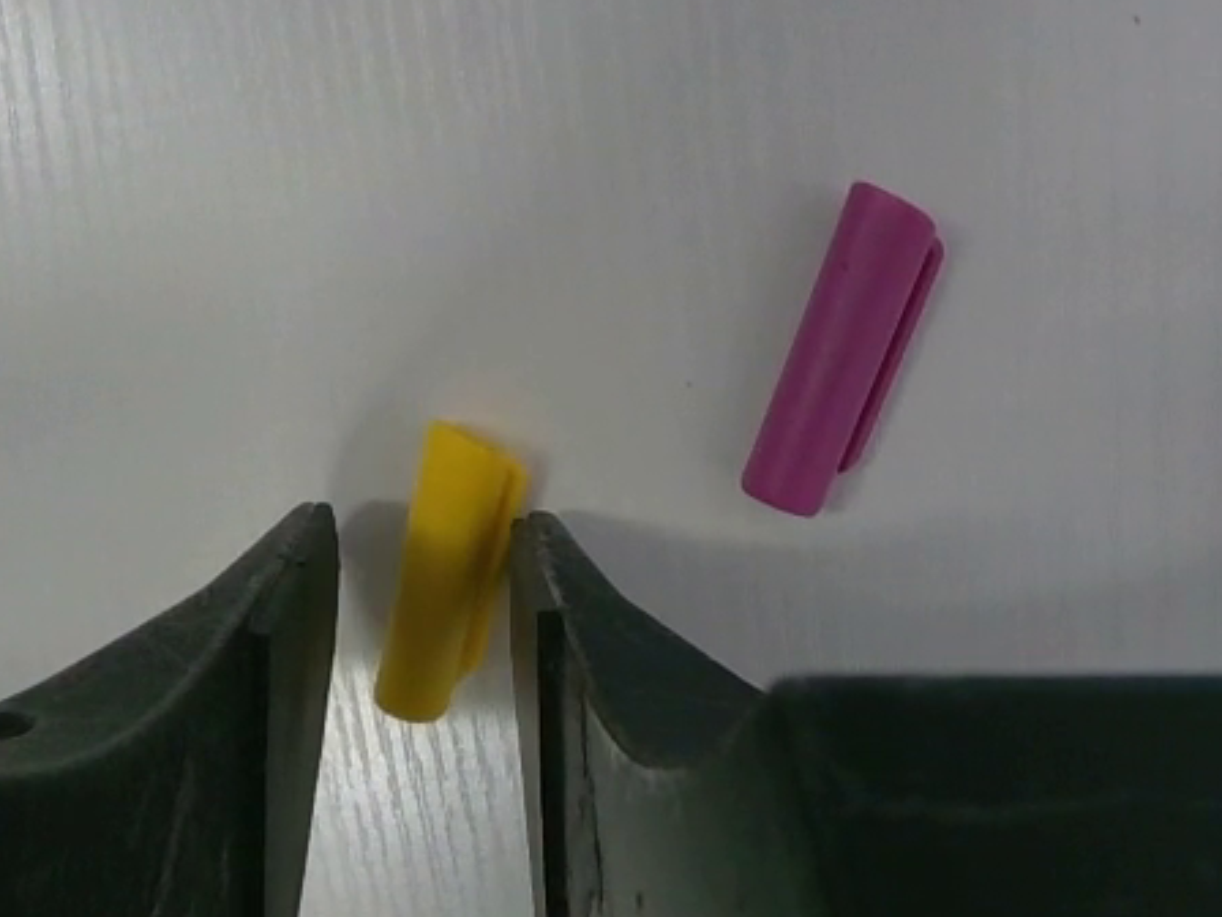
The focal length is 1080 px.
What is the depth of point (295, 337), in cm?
15.0
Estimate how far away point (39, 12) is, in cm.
14.7
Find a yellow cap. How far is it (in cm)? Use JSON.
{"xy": [451, 577], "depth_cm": 14.7}
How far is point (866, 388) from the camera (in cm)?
13.6
